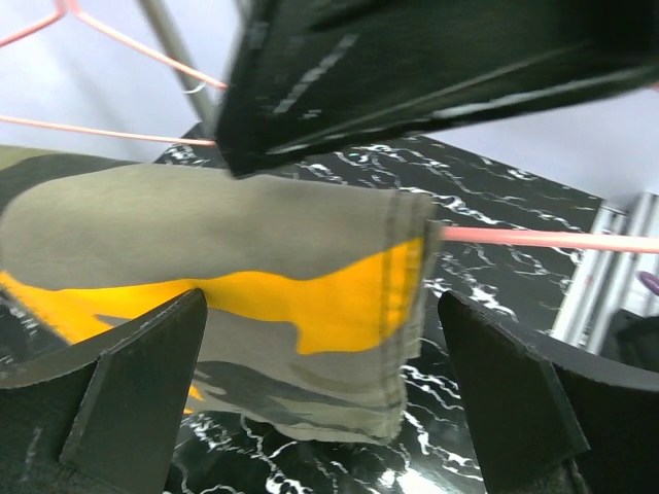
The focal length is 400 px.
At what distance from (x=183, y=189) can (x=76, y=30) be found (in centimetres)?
57.7

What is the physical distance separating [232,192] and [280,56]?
0.060 metres

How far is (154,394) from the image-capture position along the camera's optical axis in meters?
0.108

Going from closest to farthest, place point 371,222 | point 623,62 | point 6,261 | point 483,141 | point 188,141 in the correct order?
point 623,62 < point 371,222 < point 6,261 < point 483,141 < point 188,141

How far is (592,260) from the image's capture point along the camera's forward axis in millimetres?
546

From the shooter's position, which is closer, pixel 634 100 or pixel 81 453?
pixel 81 453

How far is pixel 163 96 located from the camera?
27.51 inches

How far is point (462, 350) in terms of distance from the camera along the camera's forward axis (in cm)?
13.3

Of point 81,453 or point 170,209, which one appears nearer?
point 81,453

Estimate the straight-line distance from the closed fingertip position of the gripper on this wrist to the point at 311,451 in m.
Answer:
0.370

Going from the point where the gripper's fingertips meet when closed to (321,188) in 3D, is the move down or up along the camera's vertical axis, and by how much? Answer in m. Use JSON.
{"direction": "up", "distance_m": 0.038}

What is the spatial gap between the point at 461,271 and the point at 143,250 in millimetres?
489

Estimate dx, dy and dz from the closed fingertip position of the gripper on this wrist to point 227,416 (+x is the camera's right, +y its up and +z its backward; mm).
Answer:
(-124, -181, -334)

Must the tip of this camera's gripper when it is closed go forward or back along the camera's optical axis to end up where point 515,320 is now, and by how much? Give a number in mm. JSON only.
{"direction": "forward", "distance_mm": 362}

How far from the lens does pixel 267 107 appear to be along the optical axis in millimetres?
81

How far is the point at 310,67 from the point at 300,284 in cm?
6.5

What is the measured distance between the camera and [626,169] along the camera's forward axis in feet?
1.883

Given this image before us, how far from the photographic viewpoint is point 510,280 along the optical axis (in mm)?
540

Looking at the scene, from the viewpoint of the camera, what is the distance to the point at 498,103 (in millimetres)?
68

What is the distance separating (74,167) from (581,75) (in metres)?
0.157

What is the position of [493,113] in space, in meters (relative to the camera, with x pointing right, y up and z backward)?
(0.028, 0.024, -0.069)

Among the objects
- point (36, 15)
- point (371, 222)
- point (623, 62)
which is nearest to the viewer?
point (623, 62)

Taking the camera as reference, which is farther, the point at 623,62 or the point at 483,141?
the point at 483,141

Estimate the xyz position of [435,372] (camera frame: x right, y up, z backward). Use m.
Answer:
(0.127, -0.148, -0.488)

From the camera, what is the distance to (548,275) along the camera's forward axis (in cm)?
53.9

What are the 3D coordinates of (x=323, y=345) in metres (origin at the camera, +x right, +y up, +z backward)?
(-0.002, -0.032, -0.137)

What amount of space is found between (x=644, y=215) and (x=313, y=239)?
64.3 centimetres
